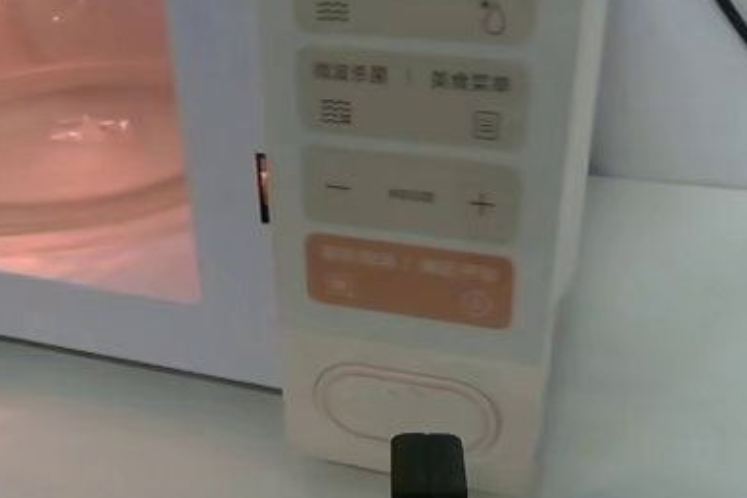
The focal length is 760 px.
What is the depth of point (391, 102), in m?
0.190
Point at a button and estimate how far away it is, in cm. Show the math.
Location: (407, 405)
Edge pixels: (315, 395), (501, 422)
Span in the image = √((501 - 315)² + (422 - 395)²) = 188 px
Real span ≈ 5.9 cm
Distance = focal length × real span / span in the image = 760 × 5.9 / 188 = 23.9 cm
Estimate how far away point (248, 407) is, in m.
0.296
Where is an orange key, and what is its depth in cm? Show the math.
Location: (407, 282)
Edge pixels: (307, 265), (512, 294)
Span in the image = √((512 - 307)² + (294 - 265)²) = 207 px
Real span ≈ 5.9 cm
Distance = focal length × real span / span in the image = 760 × 5.9 / 207 = 21.7 cm
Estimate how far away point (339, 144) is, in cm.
19.9
